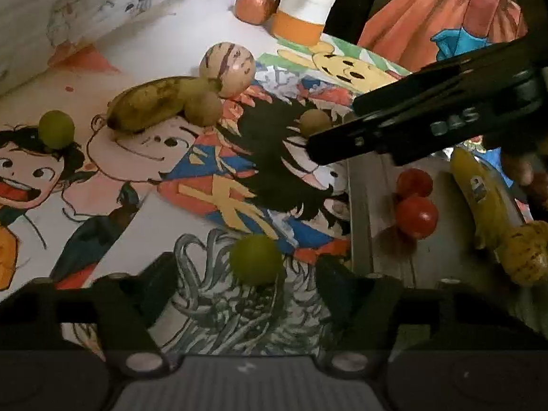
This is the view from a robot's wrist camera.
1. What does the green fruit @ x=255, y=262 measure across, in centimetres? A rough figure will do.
3
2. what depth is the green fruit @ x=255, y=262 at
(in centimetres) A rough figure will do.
17
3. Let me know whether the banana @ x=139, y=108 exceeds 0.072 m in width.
Nope
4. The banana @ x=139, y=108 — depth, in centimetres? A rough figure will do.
23
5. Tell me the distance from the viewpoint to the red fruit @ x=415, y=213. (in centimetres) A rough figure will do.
22
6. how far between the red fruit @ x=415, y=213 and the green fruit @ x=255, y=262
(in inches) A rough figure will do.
5
